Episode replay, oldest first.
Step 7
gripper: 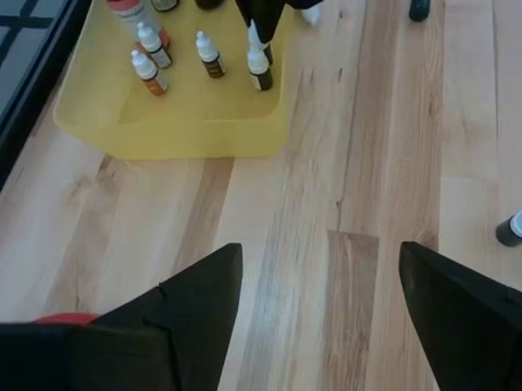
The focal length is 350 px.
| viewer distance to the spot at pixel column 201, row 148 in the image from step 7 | 31 centimetres |
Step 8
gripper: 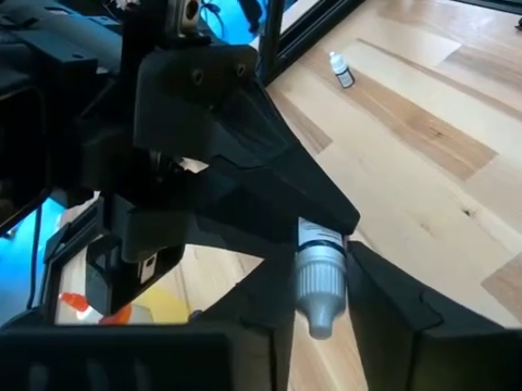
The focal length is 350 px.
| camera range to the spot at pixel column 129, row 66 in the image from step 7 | 39 centimetres |
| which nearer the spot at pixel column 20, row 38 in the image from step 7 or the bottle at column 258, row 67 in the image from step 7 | the bottle at column 258, row 67 in the image from step 7 |
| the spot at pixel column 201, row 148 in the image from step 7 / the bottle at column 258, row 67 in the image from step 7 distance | 9 centimetres |
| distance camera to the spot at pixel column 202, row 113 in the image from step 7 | 35 centimetres |
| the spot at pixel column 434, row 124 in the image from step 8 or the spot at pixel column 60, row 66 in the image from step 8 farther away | the spot at pixel column 434, row 124 in the image from step 8 |
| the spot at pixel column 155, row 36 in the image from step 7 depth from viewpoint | 36 centimetres |
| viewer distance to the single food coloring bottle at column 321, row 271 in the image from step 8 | 10 centimetres |
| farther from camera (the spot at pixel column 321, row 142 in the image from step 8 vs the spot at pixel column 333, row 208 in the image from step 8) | the spot at pixel column 321, row 142 in the image from step 8 |
